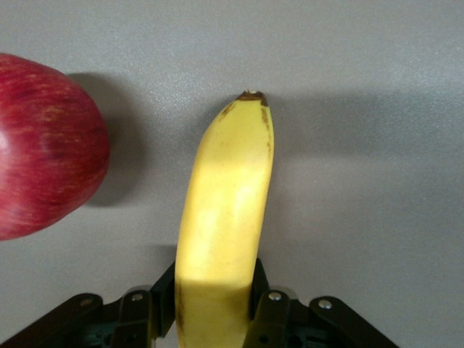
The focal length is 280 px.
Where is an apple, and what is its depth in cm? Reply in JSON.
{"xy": [43, 145], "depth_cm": 9.5}
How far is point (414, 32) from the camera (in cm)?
13.1
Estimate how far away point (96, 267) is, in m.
0.17
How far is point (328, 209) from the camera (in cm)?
15.3
